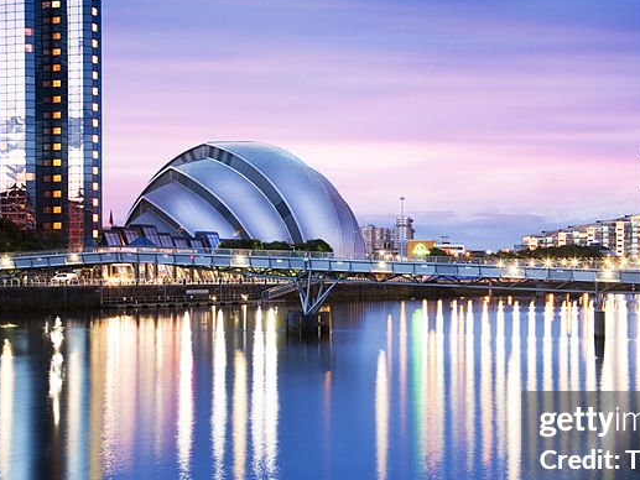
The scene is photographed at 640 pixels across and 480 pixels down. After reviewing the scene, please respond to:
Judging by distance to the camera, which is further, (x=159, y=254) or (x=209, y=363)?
(x=159, y=254)

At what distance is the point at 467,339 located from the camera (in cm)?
5980

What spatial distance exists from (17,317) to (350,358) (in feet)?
121

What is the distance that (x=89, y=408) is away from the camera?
33.0 meters

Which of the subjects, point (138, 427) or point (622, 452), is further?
point (138, 427)

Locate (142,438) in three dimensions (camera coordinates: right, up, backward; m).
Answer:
(-4.19, -4.73, -27.44)

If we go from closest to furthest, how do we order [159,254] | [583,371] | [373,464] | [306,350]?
[373,464], [583,371], [306,350], [159,254]

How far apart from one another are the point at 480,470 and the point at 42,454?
31.7ft

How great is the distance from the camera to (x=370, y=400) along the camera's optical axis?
114 ft

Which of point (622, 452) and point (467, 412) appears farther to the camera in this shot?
point (467, 412)

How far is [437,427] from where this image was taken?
94.7ft

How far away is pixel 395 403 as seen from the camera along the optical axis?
33755mm

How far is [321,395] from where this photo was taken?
36.0 meters

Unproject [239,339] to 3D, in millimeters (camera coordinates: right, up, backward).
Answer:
(-4135, -5163, -59572)

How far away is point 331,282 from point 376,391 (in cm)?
2426

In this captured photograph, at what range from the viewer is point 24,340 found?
58.5 m

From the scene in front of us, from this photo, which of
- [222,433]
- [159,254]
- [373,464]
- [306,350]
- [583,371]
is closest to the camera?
[373,464]

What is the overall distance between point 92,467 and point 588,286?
33.8 metres

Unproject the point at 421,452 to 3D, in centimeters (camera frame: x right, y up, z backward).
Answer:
(225, -472, -2529)

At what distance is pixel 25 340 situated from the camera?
192ft

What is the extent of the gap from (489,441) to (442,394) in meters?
9.56

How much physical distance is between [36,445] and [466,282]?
114 ft

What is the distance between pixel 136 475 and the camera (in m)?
22.6
